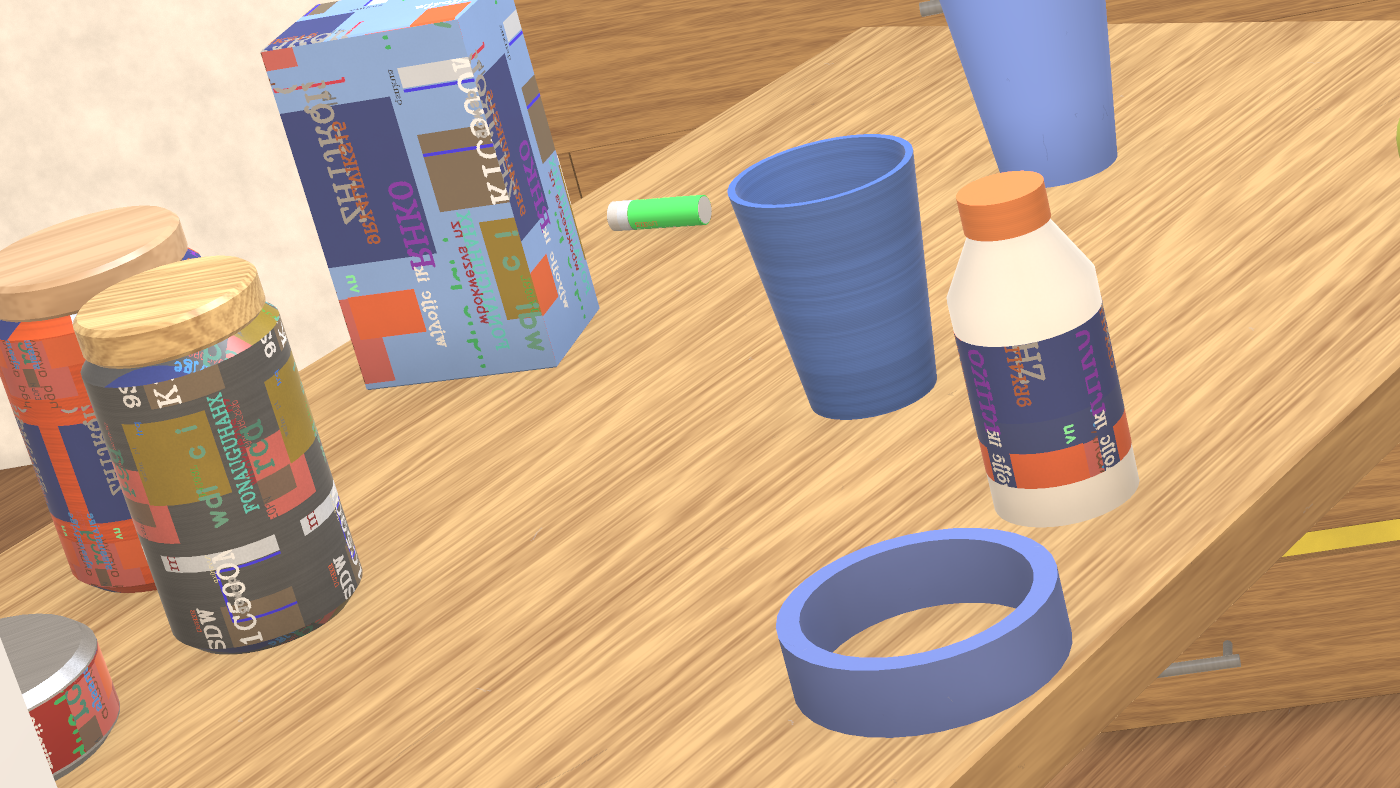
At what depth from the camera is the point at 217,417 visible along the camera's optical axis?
1.034 meters

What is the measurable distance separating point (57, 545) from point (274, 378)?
215 mm

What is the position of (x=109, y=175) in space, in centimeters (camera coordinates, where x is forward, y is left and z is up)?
(364.0, 73.2, 27.1)

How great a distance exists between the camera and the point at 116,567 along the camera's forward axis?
1.141 meters

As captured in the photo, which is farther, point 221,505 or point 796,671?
point 221,505

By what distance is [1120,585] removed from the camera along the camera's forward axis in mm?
957

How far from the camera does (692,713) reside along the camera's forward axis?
0.949 m

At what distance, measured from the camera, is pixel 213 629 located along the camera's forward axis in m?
1.066

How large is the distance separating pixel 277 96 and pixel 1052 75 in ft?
1.107

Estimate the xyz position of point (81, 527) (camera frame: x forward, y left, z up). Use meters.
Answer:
(1.139, 0.240, -0.052)

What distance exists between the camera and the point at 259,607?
1.061 m

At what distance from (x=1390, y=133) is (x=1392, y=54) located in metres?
0.107

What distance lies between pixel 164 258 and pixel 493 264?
0.176 metres

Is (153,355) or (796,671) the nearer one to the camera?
(796,671)

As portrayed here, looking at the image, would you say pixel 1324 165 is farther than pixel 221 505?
Yes

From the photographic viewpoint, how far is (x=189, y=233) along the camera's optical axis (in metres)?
3.657

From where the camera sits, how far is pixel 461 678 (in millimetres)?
1013
